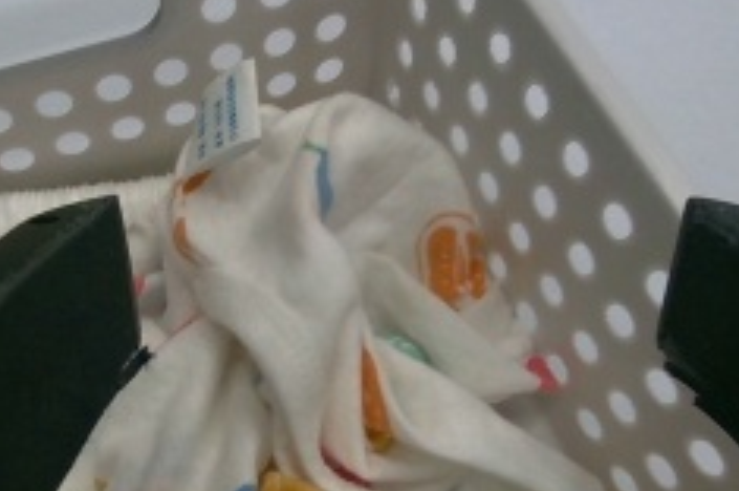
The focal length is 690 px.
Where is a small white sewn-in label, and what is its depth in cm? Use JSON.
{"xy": [227, 114], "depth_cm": 15.0}
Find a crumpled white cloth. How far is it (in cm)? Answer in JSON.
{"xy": [344, 442], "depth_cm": 14.0}
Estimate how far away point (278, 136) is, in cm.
15.5
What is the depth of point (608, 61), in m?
0.235
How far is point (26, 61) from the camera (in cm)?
15.2
